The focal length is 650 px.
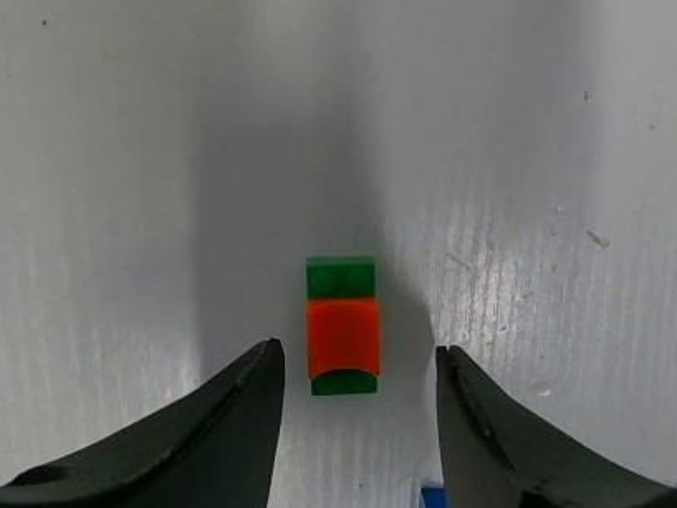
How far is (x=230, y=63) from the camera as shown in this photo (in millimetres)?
148

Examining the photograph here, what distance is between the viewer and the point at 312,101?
0.490ft

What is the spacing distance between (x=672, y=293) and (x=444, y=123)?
0.242 feet

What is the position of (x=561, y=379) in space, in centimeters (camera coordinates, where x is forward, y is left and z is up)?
(16.3, -5.8, -3.3)

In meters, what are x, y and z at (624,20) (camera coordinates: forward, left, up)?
(0.148, -0.067, 0.054)

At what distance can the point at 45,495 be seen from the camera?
6.3 cm

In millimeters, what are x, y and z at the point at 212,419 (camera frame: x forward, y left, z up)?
(98, 19, -25)

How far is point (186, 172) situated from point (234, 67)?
0.026 metres

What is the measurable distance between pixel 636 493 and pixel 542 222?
9.8 cm

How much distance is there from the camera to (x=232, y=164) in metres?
0.151

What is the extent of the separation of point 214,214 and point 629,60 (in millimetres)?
104

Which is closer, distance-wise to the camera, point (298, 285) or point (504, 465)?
point (504, 465)

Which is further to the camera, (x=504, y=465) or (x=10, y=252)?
(x=10, y=252)

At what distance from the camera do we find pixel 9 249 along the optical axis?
0.154m

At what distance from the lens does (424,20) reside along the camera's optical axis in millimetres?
147

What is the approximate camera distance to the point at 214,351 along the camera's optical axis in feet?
0.522

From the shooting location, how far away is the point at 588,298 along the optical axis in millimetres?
159

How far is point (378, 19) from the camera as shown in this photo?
14.7 centimetres

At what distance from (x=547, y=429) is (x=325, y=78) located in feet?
0.303

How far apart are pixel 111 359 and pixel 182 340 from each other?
0.058 feet
